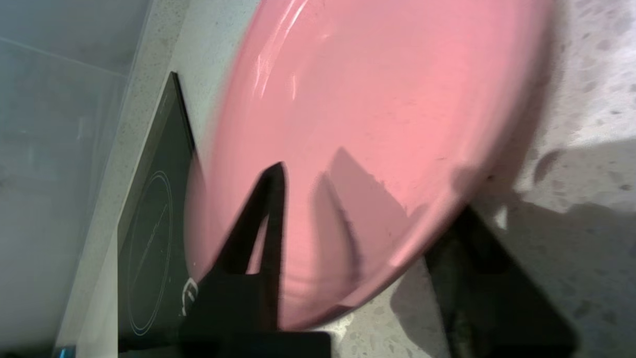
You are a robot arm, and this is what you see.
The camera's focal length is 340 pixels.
range to the speckled tabletop near x=598, y=71	9 cm
range to the point at x=540, y=169	10 cm
range to the point at x=233, y=33	32 cm
range to the point at x=530, y=248	10 cm
range to the point at x=558, y=99	10 cm
range to the point at x=127, y=341	41 cm
